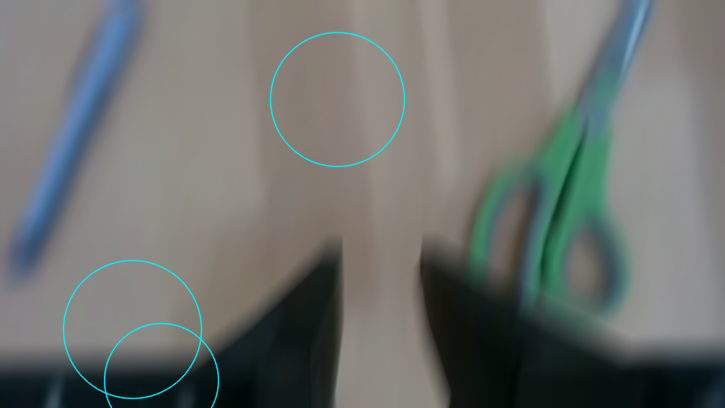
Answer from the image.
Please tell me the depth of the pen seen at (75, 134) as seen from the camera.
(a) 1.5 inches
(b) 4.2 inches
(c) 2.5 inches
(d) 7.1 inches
d
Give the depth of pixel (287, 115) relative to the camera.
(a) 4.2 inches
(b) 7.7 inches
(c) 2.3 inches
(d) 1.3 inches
b
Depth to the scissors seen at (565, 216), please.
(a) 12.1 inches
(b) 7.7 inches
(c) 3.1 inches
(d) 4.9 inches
b
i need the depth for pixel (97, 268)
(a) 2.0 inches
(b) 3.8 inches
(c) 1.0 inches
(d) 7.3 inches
d
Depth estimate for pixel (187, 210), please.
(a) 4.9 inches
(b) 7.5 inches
b
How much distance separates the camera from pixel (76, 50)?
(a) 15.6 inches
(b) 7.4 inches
b
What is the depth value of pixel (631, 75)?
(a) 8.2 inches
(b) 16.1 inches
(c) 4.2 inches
a
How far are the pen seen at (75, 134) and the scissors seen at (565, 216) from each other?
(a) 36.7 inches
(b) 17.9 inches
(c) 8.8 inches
c
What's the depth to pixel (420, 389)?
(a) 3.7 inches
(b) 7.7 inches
b
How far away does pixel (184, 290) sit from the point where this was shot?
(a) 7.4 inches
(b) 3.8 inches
a
